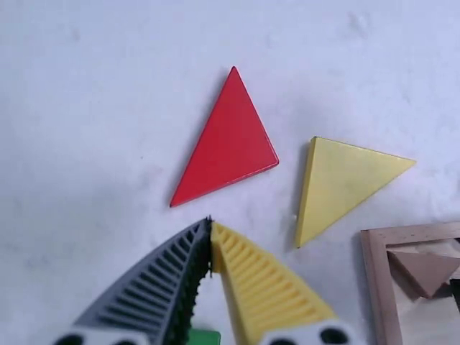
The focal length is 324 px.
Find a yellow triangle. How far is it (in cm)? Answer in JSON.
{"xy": [337, 183], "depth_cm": 18.7}
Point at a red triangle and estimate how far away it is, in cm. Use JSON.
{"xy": [227, 143], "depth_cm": 18.4}
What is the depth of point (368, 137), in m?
0.21
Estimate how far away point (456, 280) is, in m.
0.19
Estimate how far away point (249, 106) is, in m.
0.19
